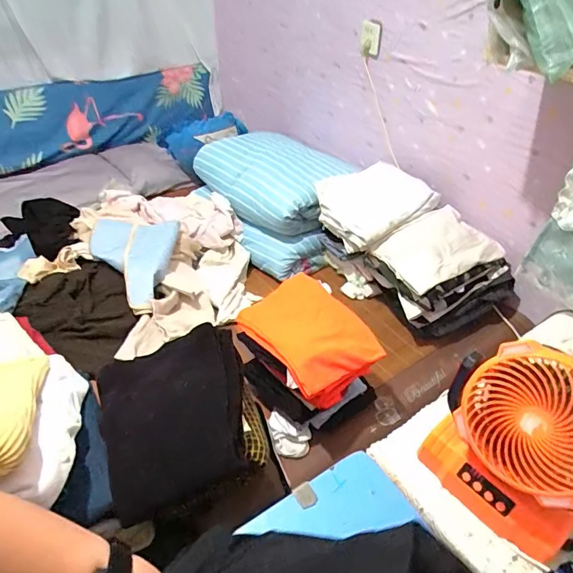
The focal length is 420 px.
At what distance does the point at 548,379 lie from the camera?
0.459m

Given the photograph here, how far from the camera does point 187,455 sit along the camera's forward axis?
62.8 centimetres

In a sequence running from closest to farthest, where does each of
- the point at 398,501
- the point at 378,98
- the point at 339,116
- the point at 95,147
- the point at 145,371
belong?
the point at 398,501 → the point at 145,371 → the point at 378,98 → the point at 339,116 → the point at 95,147

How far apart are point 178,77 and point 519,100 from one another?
5.832 ft

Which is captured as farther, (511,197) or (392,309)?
(392,309)

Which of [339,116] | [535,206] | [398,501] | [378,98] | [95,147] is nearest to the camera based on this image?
[398,501]

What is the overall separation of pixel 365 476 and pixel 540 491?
0.678ft

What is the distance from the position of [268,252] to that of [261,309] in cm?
45.3

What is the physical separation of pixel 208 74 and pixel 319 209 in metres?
1.315

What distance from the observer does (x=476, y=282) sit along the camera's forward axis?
3.888 ft

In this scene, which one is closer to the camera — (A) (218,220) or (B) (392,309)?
(B) (392,309)

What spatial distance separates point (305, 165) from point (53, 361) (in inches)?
42.95

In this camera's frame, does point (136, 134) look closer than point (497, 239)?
No

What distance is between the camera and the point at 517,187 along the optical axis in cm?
119.1

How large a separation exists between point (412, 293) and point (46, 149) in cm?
195.2

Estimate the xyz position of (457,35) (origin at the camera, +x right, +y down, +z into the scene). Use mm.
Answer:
(468, -687, 1147)

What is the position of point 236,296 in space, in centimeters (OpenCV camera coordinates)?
(-16.7, 3.3, 139.7)

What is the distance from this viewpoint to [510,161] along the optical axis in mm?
1184

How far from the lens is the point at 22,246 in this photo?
1436 millimetres

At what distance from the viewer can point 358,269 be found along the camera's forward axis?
4.488ft

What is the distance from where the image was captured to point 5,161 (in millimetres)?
1930

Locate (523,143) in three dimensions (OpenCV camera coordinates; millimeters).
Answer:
(637, -385, 1126)

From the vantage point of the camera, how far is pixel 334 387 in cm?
90.2
